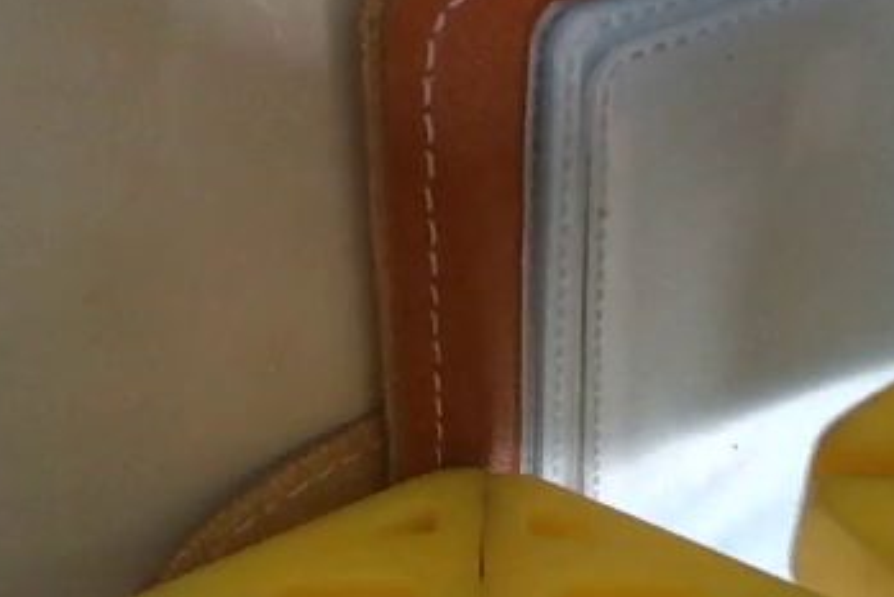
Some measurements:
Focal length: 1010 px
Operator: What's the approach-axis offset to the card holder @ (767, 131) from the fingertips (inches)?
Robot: 0.5 inches more.
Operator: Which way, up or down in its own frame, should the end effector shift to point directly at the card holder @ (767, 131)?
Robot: You'd move up.
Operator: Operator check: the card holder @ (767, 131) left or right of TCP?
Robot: My answer: right.
